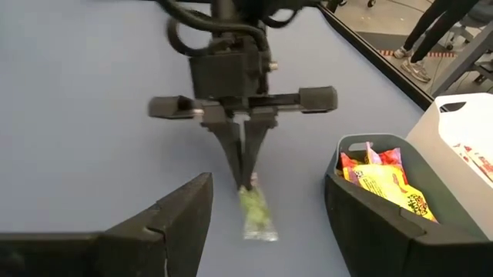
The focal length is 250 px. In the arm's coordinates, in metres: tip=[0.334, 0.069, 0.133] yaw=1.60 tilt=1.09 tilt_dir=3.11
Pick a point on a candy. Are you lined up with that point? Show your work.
Candy: at (256, 211)
Where the gripper would land if lowered vertically: (240, 270)
Gap right in the picture ≈ 0.013 m
Gap up in the picture ≈ 0.053 m
Picture right, in the arm's axes = (cos(yaw), sin(yaw)) = (cos(1.60), sin(1.60)) = (-0.029, 1.000)
Picture up, in the arm's axes = (-sin(yaw), cos(yaw)) = (-1.000, -0.029)
Move = gap right · picture right + gap up · picture up = 0.013 · (-0.029, 1.000) + 0.053 · (-1.000, -0.029) = (-0.053, 0.011) m
Goal = tip + move = (0.334, 0.069) + (-0.053, 0.011) = (0.281, 0.080) m
Length of the move = √((-0.053)² + 0.011²) = 0.054 m
Lined up (within 0.02 m)? 0.054 ≥ 0.02, so no
